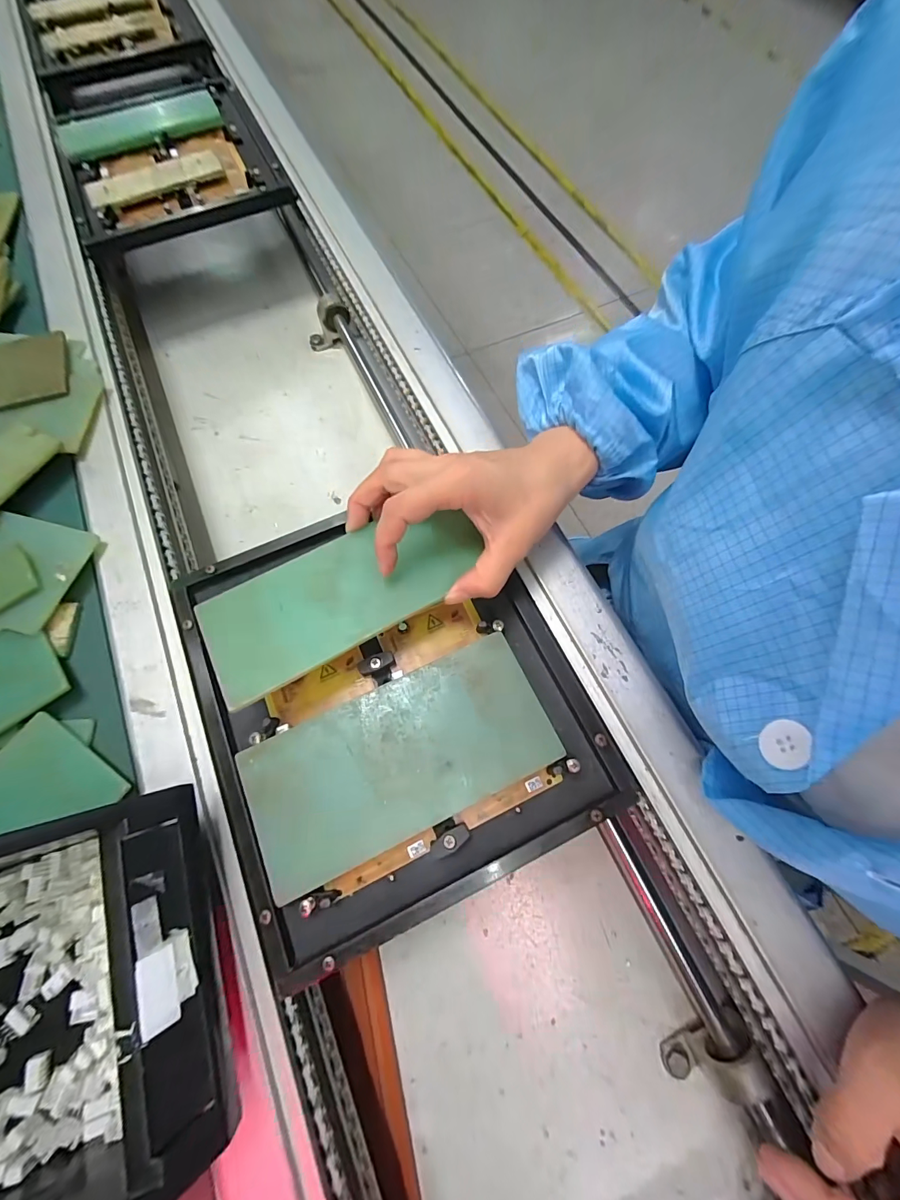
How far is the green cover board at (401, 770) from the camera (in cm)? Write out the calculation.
Opposite edges: (256, 832), (535, 693)
True size ≈ 19.8 cm
Size in the image = √((535 - 256)² + (832 - 693)²) = 312 px
Focal length ≈ 420 px
Distance from the camera = focal length · true size / size in the image = 420 · 19.8 / 312 = 26.7 cm
